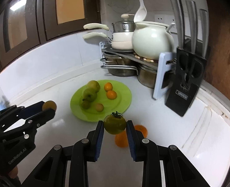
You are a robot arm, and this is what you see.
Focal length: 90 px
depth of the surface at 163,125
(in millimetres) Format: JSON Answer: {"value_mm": 236}
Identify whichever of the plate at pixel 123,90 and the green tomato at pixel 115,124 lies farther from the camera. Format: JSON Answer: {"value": "plate"}
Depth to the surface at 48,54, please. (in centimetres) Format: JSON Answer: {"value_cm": 38.2}
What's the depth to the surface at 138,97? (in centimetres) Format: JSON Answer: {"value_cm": 33.9}
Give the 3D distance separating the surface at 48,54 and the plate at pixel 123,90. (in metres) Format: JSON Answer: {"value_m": 0.435}
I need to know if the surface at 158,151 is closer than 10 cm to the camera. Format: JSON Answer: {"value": true}
